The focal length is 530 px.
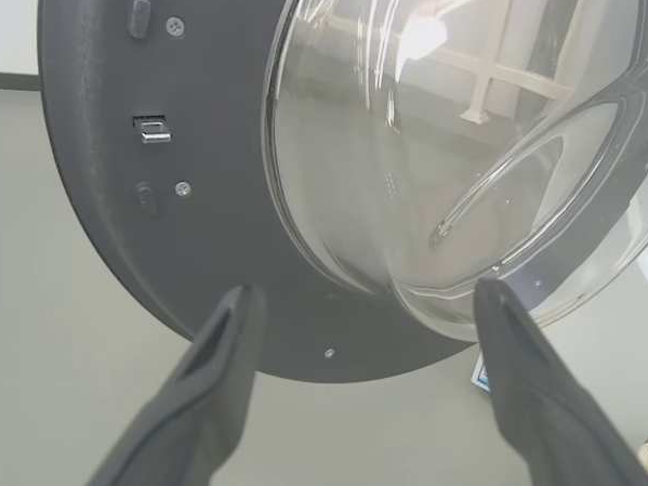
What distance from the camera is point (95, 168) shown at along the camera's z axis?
0.730 feet

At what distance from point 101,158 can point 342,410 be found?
19.26 inches

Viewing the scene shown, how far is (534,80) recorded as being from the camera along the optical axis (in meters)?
0.271

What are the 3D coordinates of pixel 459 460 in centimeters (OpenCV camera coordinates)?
(15.3, 24.5, 60.1)

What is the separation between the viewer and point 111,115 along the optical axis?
216 mm

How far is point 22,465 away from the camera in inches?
20.95

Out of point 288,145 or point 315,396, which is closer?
point 288,145

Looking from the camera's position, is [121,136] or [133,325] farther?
[133,325]

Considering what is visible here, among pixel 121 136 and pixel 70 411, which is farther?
pixel 70 411

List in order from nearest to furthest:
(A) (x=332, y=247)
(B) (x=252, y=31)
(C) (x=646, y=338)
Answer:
(B) (x=252, y=31)
(A) (x=332, y=247)
(C) (x=646, y=338)

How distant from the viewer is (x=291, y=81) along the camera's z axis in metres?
0.231

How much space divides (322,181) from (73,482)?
426 millimetres

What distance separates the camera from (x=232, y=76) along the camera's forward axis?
22.3 centimetres

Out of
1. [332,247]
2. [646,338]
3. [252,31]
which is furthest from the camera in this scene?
[646,338]

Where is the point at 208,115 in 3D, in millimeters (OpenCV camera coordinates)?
(-49, -55, 229)

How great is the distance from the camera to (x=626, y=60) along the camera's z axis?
303mm

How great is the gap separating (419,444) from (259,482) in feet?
0.598

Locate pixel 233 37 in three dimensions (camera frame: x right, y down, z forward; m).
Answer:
(-0.037, -0.084, 0.216)

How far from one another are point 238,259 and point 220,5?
0.394 ft

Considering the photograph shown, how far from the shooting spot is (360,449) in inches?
23.57

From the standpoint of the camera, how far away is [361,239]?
28.3 centimetres

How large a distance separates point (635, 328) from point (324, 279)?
428 millimetres

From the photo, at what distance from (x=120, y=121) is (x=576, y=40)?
0.235m
